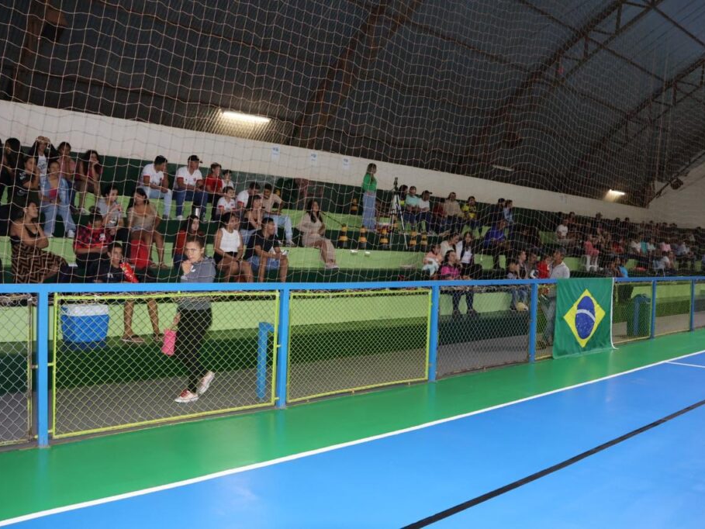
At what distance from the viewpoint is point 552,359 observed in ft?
29.9

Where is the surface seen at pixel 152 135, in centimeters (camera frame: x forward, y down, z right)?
(1202, -260, -403)

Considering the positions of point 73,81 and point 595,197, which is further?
point 595,197

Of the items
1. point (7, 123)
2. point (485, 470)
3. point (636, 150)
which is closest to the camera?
point (485, 470)

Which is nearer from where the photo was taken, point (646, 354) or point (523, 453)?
point (523, 453)

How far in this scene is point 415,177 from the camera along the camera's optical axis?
16987mm

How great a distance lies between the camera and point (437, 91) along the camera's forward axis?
15791 mm

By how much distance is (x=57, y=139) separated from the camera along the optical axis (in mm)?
10597

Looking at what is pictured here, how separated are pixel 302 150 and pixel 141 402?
9.58 m

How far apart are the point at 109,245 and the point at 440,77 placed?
405 inches

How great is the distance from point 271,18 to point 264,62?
93 centimetres

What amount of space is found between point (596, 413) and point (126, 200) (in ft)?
25.6

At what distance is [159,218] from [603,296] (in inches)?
283

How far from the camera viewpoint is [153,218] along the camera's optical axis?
8.77 meters

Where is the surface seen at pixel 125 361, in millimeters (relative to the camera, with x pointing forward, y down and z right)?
(6958, 1136, -2653)

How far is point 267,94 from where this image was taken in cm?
1415

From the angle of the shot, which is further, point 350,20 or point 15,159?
point 350,20

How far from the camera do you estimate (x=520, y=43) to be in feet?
52.5

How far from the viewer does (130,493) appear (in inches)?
156

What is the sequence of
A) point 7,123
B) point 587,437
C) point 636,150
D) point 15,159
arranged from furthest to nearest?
point 636,150 > point 7,123 > point 15,159 > point 587,437

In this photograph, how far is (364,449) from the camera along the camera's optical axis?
4960 millimetres

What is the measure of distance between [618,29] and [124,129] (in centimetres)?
1390

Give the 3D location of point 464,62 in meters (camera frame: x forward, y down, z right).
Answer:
(15.62, -5.24, 2.92)
